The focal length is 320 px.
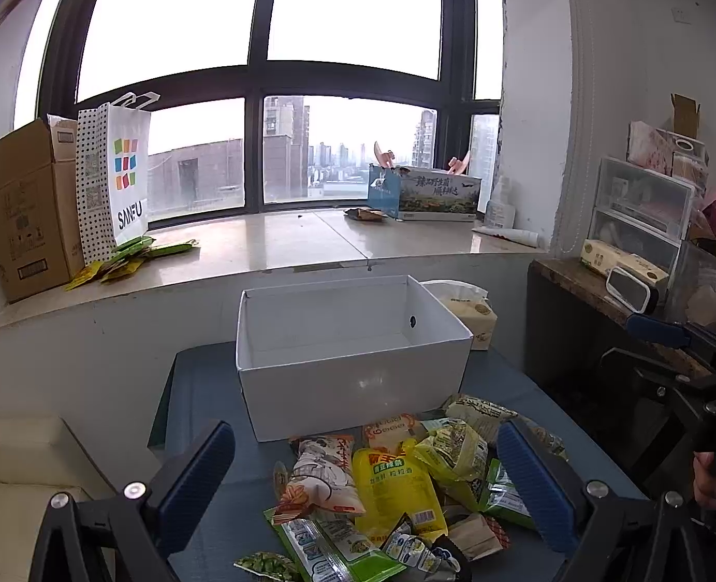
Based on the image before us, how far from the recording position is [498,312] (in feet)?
2.581

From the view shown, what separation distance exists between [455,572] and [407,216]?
34.87 inches

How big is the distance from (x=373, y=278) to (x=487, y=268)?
1.087ft

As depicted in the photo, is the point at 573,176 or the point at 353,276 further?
the point at 573,176

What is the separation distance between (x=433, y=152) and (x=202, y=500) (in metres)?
1.302

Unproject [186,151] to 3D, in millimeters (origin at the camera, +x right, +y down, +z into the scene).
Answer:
(-559, -472, 867)

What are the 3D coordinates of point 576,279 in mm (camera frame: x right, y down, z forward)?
(531, -44, 646)

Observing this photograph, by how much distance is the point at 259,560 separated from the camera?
195 millimetres

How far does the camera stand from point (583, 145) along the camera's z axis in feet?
2.141

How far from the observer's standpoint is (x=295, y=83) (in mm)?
870

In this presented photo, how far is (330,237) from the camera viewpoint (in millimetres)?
735

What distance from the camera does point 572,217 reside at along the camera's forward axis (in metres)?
0.749

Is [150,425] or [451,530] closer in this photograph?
[451,530]

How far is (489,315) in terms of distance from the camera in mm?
527

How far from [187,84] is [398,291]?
0.932 metres

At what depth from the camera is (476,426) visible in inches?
13.41

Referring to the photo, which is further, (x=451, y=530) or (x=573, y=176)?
(x=573, y=176)
